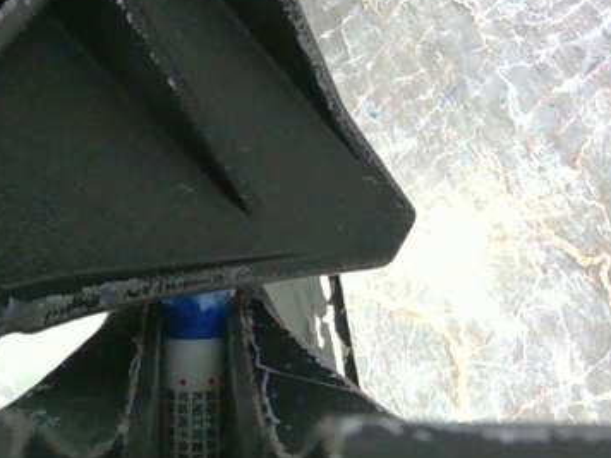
1. Say how far the surface at (338, 366) is from the surface at (186, 201).
about 25.5 centimeters
2. Depth check: which is nearer the camera, the surface at (186, 201) or the surface at (423, 132)?
the surface at (186, 201)
3. How far is the surface at (206, 196) away from the surface at (158, 282)?
about 1.4 centimeters
4. Range to the surface at (306, 64)?
about 11.3 centimeters
5. Tell me if the surface at (338, 366) is beyond 70 centimeters from the camera. True or false?
false
6. I need to know if the surface at (158, 282) is closer than 5 centimeters to the camera. True or false?
false
